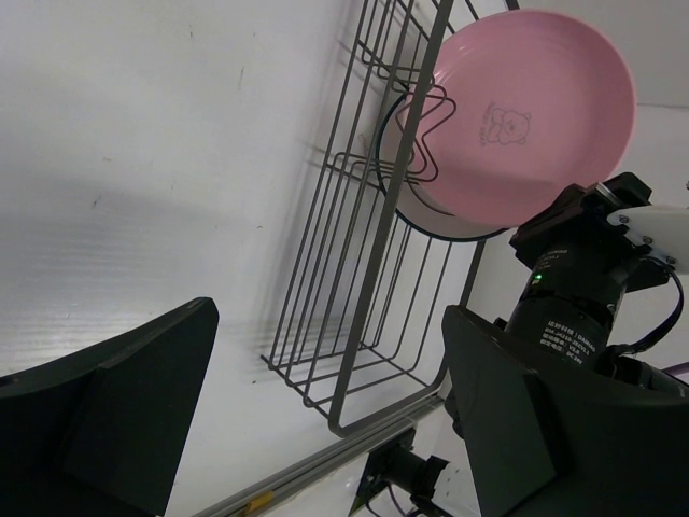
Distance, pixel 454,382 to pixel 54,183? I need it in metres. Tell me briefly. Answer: The distance from pixel 454,382 to pixel 54,183 is 0.226 metres.
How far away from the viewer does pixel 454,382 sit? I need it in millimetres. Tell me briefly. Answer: The estimated depth of pixel 454,382 from the camera is 134 millimetres.
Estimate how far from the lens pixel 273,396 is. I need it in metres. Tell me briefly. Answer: Relative to the camera, pixel 273,396 sits at a depth of 0.442 metres.
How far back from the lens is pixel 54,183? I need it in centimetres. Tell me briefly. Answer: The camera sees pixel 54,183 at a depth of 22.5 centimetres.
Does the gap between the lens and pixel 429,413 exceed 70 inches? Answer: no
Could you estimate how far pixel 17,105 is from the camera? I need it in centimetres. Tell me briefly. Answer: Pixel 17,105 has a depth from the camera of 20.4 centimetres.
